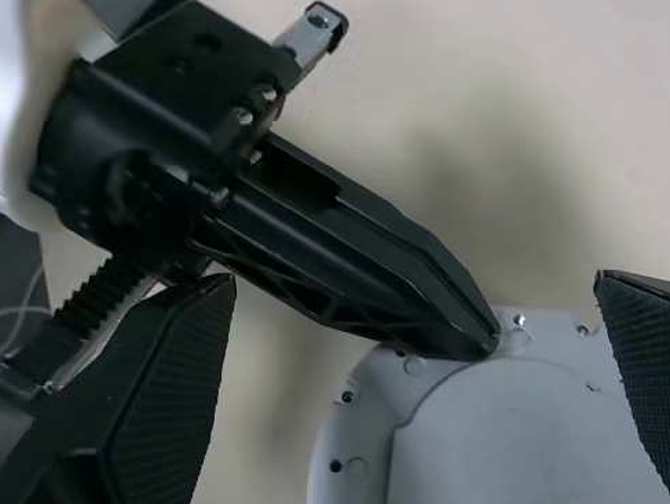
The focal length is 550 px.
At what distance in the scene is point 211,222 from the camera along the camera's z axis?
112 mm

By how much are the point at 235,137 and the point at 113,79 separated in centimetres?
2.5

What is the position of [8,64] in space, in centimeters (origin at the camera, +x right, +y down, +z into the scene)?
(-5.9, -3.4, 9.8)

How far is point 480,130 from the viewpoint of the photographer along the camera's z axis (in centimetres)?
20.8

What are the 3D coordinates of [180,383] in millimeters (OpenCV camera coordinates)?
(-20, 17, 73)

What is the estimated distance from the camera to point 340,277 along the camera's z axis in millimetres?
112

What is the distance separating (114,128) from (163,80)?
1.3cm

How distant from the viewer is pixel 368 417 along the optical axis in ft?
0.41

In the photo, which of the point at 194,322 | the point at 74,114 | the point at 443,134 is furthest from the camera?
the point at 443,134

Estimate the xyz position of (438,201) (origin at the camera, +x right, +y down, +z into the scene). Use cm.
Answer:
(3.7, -1.8, 19.3)

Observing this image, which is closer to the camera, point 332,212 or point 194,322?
point 194,322

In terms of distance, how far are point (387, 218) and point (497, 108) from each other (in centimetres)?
11.9

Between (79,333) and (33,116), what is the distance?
4.4 cm

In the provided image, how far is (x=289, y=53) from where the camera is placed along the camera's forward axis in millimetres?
126

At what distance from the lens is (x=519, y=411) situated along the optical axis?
4.68 inches

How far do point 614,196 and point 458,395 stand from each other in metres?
0.11

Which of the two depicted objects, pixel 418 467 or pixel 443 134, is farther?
pixel 443 134

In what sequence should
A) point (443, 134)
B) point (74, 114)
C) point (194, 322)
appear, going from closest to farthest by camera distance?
1. point (194, 322)
2. point (74, 114)
3. point (443, 134)

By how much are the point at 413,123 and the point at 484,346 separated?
4.56 inches

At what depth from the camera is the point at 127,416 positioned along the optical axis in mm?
60

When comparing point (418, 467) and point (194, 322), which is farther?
point (418, 467)

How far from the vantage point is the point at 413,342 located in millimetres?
121

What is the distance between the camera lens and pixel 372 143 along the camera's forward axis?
209mm
